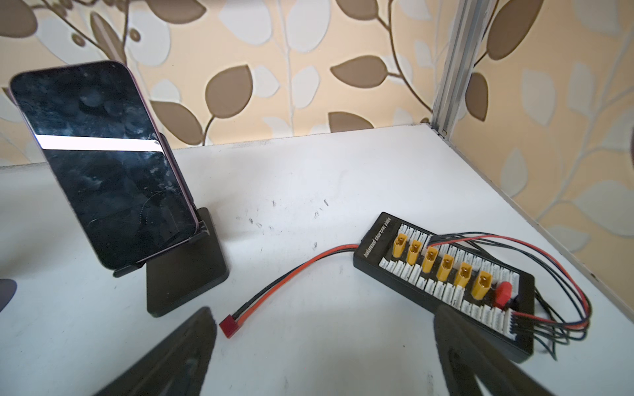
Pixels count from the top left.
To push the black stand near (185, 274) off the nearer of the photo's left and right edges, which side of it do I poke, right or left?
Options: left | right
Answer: right
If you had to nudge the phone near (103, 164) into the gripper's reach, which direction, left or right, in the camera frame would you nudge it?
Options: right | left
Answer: right
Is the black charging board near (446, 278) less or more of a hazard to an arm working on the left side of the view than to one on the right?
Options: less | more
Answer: less
